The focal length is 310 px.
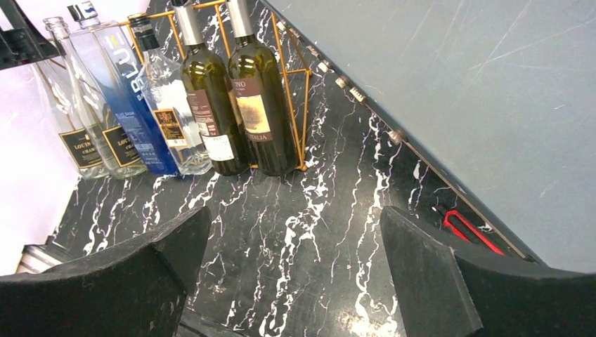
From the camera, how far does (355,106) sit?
0.550m

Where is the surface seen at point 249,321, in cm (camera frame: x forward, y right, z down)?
(51.7, -8.4, 25.6)

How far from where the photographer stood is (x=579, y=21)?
0.594ft

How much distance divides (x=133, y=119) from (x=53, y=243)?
427 millimetres

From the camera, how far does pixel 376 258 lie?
1.562 ft

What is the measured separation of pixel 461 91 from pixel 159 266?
199 millimetres

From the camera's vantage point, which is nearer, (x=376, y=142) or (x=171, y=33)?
(x=376, y=142)

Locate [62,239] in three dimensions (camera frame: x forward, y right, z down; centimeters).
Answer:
(70.5, -55.2, 15.9)

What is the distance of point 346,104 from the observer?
0.557 meters

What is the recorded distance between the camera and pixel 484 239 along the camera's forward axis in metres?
0.423

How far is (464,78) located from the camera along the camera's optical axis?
198 millimetres

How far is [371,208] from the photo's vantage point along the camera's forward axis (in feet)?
1.633

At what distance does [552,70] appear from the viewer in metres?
0.181

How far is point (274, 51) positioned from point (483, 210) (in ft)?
1.816

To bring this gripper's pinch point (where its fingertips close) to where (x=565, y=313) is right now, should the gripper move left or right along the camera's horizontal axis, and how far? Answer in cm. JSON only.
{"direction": "right", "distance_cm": 4.7}

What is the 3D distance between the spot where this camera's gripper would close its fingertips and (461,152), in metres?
0.116

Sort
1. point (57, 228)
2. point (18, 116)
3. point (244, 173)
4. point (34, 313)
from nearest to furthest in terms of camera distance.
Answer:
point (34, 313) → point (244, 173) → point (18, 116) → point (57, 228)

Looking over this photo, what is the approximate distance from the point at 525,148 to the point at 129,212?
2.308 feet

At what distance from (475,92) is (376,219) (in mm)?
324

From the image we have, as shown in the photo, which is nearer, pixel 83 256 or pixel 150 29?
pixel 150 29

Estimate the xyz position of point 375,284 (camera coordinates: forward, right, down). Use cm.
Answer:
(46.8, 11.9, 17.4)

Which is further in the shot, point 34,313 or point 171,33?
point 171,33

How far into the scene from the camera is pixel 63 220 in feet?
2.357

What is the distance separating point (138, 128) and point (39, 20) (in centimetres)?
37.9

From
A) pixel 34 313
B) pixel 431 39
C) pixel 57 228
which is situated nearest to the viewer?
pixel 34 313

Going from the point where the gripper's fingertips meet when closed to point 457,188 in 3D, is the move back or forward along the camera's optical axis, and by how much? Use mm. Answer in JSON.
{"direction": "forward", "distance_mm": 55}

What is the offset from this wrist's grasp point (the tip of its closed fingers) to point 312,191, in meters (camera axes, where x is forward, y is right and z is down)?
(0.388, 0.026, 0.015)
